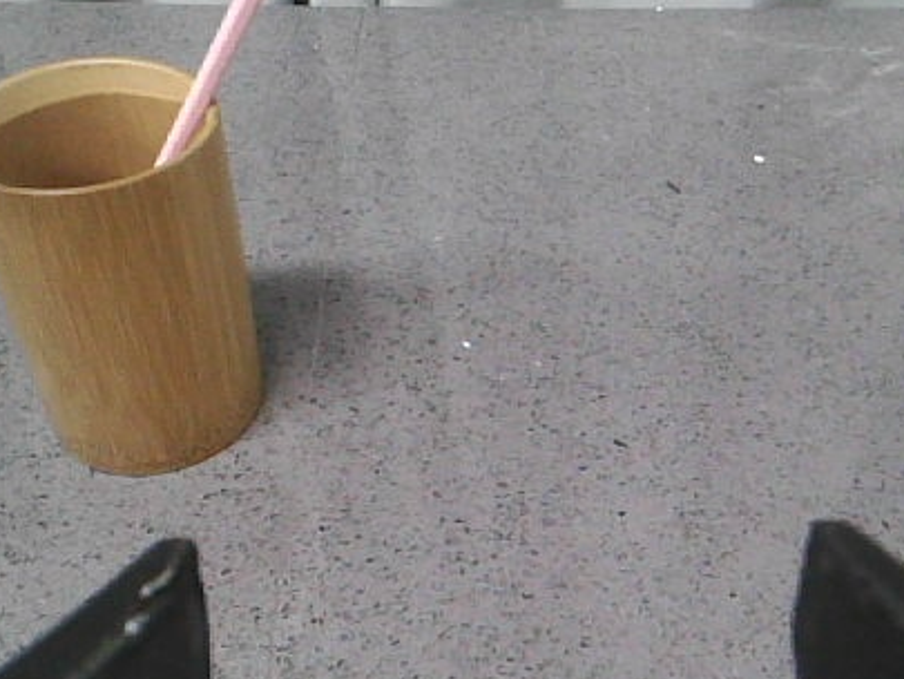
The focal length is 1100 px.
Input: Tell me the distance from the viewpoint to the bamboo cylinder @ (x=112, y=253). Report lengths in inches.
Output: It's 13.1 in away.
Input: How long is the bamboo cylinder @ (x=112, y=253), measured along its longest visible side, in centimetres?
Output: close to 14.6 cm
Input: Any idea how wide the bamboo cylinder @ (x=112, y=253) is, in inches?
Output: My estimate is 3.1 in.
